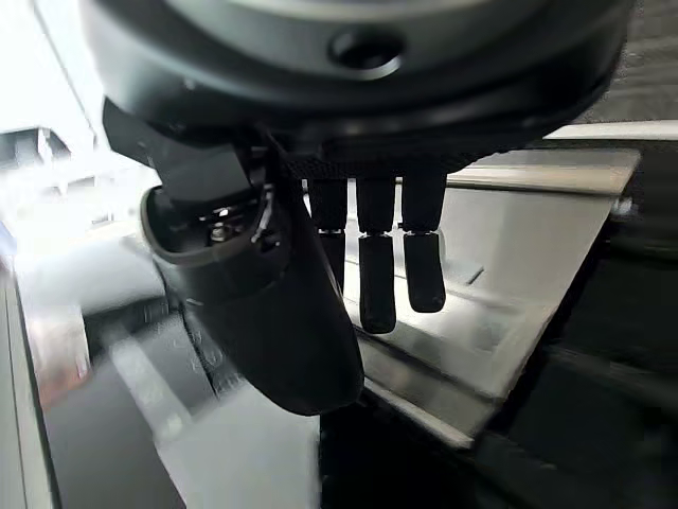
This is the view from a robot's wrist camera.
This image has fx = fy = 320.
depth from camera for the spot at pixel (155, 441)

13.8 cm, roughly.

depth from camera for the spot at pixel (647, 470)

10.4 cm, roughly.

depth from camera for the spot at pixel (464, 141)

5.6 cm, roughly.

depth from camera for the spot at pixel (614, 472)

10.5 cm, roughly.

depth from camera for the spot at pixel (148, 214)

6.1 cm, roughly.

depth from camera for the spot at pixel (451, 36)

4.1 cm, roughly.

